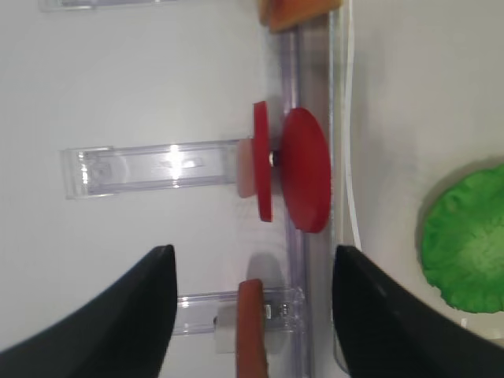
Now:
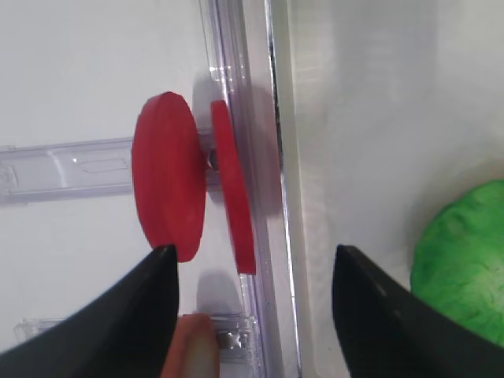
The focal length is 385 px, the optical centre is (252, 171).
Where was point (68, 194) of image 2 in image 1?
[152, 186]
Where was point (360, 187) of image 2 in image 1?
[381, 180]
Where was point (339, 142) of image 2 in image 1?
[367, 146]
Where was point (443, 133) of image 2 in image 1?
[439, 140]
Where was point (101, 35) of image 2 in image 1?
[195, 63]
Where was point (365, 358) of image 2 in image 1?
on the gripper
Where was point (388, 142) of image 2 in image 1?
[401, 146]
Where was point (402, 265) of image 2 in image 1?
[411, 242]
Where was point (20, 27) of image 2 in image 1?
[132, 54]
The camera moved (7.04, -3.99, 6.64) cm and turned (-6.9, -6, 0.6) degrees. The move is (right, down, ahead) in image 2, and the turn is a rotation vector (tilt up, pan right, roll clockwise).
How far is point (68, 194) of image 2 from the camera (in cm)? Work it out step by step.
Same point in image 1: (152, 186)
Lens distortion: small
Without the rotation = (152, 186) rotated by (6.9, 6, -0.6) degrees = (194, 141)
Disparity in x = 194 - 68 = 126 px
Pixels from centre = 194 - 252 = -58 px
Depth = (focal length · move right - pixels from centre · move ahead) / disparity = (385 · 7.04 - (-58) · 6.64) / 126 = (2710.4 - (-385.12)) / 126 = 3095.52 / 126 = 24.6 cm
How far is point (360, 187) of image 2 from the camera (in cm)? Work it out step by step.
Same point in image 1: (381, 180)
Lens distortion: small
Without the rotation = (381, 180) rotated by (6.9, 6, -0.6) degrees = (428, 131)
Disparity in x = 428 - 360 = 68 px
Pixels from centre = 428 - 252 = 176 px
Depth = (focal length · move right - pixels from centre · move ahead) / disparity = (385 · 7.04 - 176 · 6.64) / 68 = (2710.4 - 1168.64) / 68 = 1541.76 / 68 = 22.7 cm
